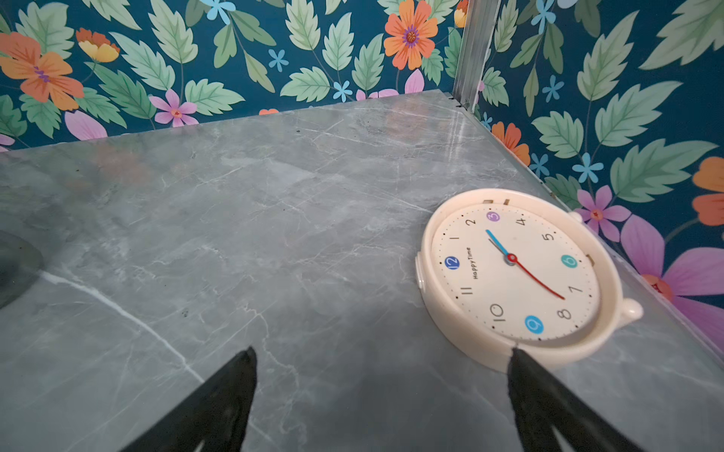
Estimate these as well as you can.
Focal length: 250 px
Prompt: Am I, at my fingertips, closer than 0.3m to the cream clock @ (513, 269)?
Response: Yes.

